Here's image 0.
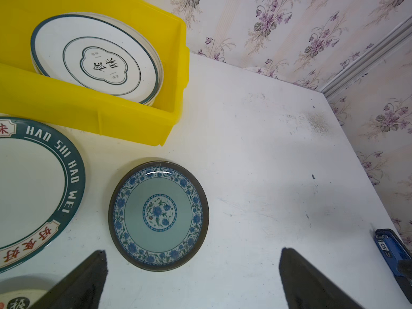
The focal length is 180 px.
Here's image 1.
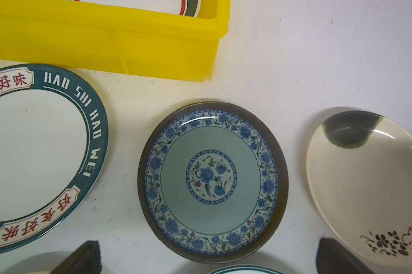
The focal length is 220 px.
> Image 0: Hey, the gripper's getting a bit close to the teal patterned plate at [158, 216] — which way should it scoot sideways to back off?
right
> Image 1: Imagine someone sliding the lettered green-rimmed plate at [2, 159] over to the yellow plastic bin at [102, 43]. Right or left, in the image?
right
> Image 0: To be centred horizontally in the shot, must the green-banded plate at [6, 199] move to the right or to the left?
right
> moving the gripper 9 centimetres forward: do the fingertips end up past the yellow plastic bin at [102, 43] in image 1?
No.
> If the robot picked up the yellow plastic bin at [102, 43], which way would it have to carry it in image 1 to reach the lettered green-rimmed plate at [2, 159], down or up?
down
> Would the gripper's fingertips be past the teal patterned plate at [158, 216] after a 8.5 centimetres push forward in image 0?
No.
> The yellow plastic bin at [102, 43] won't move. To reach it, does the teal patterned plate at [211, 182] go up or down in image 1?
up
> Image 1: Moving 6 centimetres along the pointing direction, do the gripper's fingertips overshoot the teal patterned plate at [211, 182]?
No.
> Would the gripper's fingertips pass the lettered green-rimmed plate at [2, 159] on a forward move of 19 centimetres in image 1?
Yes.
